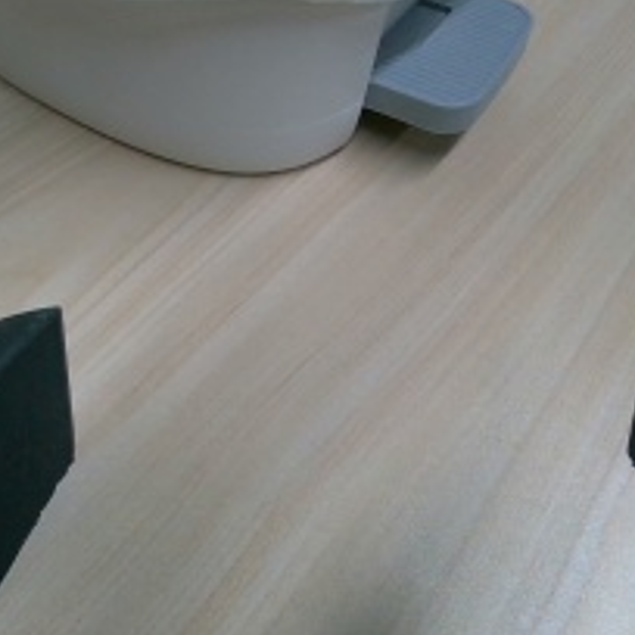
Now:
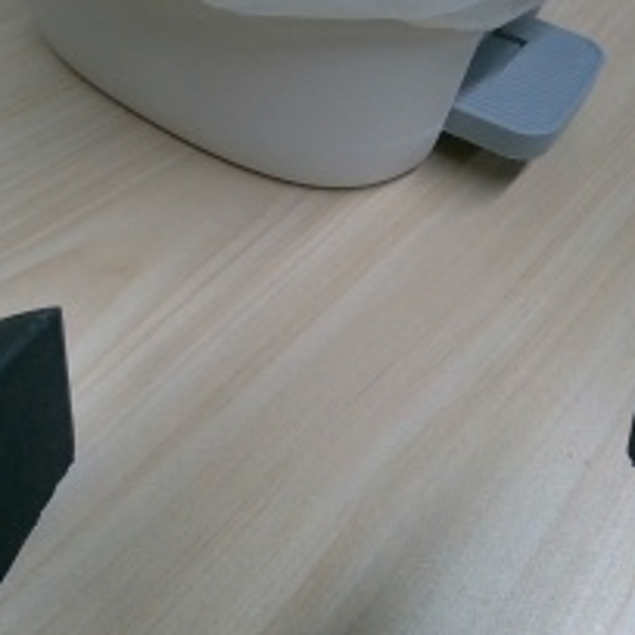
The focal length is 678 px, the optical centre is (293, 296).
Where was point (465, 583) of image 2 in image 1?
[386, 580]
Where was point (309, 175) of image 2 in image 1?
[228, 162]
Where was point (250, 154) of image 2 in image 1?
[165, 143]
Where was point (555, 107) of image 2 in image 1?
[480, 76]
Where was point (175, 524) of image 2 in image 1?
[83, 536]
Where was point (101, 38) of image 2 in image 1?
[1, 31]
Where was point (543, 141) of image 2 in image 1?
[466, 113]
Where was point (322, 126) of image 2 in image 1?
[231, 110]
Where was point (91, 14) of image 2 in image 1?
out of view
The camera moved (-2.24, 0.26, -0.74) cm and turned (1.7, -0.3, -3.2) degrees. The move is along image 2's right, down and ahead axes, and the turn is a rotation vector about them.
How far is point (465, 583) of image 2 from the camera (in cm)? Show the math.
Match in image 1: (386, 580)
Lens distortion: small
Without the rotation = (386, 580) rotated by (-1.7, 0.3, 3.2) degrees = (374, 609)
Shift in x = 374 - 465 = -91 px
Pixels from centre = 374 - 293 = 81 px
Depth = (focal length * move right - pixels from centre * move ahead) / shift = (678 * (-2.24) - 81 * (-0.74)) / (-91) = (-1518.72 - (-59.94)) / (-91) = -1458.78 / (-91) = 16.0 cm
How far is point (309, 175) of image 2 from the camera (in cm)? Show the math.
Match in image 1: (228, 162)
Lens distortion: small
Without the rotation = (228, 162) rotated by (-1.7, 0.3, 3.2) degrees = (239, 180)
Shift in x = 239 - 309 = -70 px
Pixels from centre = 239 - 293 = -54 px
Depth = (focal length * move right - pixels from centre * move ahead) / shift = (678 * (-2.24) - (-54) * (-0.74)) / (-70) = (-1518.72 - 39.96) / (-70) = -1558.68 / (-70) = 22.3 cm
